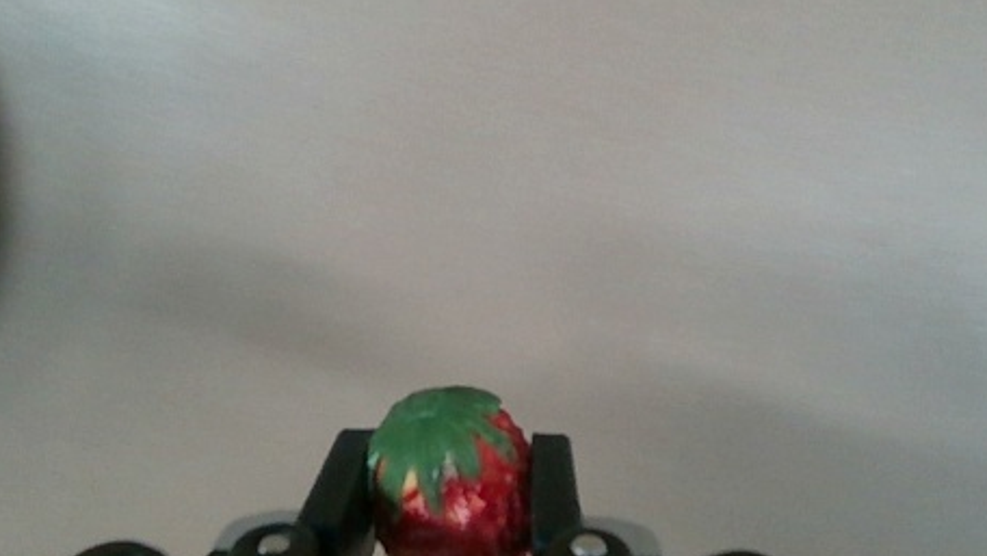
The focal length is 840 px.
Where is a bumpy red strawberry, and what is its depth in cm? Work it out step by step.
Position in the image: (446, 451)
Endpoints: (373, 484), (529, 484)
Span in pixels = 529 - 373 = 156 px
True span ≈ 2.7 cm
Distance = focal length * true span / span in pixels = 840 * 2.7 / 156 = 14.5 cm
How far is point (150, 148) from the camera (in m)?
0.28
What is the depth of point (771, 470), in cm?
28.9
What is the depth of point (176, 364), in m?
0.29
